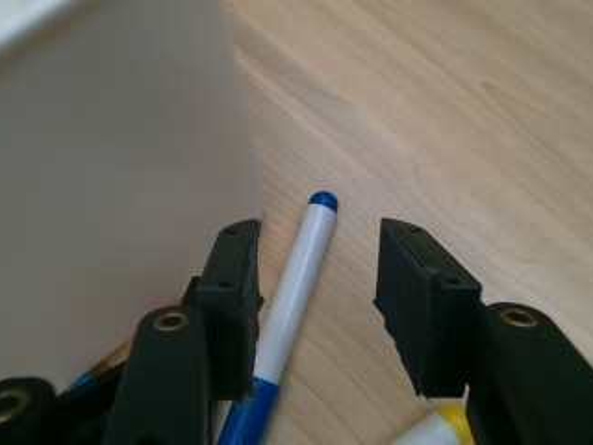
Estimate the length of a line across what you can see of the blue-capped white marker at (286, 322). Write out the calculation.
Real span ≈ 1.4 cm
Edges: (266, 315), (298, 327)
Span in pixels = √((298 − 266)² + (327 − 315)²) = 34 px
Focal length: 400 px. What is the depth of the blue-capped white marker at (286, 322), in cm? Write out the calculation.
Distance from the camera = focal length × real span ÷ span in pixels = 400 × 1.4 ÷ 34 = 16.5 cm
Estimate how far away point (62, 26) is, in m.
0.069
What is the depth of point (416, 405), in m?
0.166
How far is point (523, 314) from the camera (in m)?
0.070
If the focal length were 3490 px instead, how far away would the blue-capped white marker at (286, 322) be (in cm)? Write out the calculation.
Distance from the camera = focal length × real span ÷ span in pixels = 3490 × 1.4 ÷ 34 = 143.7 cm
